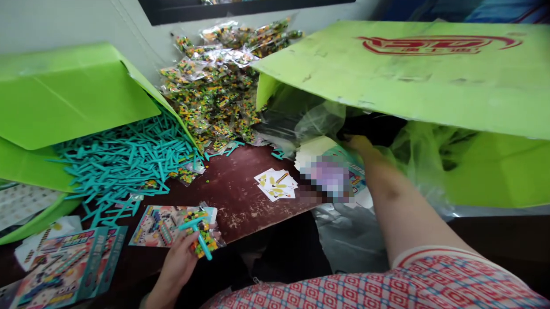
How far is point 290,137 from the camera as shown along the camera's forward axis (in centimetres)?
60.2

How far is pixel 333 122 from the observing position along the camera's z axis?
1.838ft

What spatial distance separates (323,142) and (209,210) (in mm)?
511

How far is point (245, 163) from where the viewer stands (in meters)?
0.571

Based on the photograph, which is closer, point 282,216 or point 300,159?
point 282,216

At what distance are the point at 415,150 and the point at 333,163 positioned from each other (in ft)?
0.834

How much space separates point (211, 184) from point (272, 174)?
238 mm

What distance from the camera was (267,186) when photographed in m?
0.513

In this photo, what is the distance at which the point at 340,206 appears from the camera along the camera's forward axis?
604 millimetres

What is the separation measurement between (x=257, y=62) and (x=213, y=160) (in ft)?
1.534

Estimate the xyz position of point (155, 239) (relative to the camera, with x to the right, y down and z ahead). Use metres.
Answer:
(-0.331, 0.317, 0.346)

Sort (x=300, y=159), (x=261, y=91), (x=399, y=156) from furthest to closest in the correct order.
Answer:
(x=399, y=156) → (x=300, y=159) → (x=261, y=91)

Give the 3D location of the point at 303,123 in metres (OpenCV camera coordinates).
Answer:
(0.104, -0.158, 0.564)

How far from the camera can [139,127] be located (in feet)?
1.492

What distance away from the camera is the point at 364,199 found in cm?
48.4

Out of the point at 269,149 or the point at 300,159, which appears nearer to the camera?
the point at 300,159

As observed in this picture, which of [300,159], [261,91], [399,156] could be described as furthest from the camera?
[399,156]

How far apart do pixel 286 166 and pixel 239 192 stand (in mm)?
223

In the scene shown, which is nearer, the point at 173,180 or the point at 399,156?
the point at 173,180

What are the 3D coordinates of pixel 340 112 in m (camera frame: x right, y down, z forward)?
(0.218, -0.191, 0.526)

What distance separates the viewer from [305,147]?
22.69 inches

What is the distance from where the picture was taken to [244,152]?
0.607m

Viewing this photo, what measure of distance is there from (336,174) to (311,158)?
0.332ft
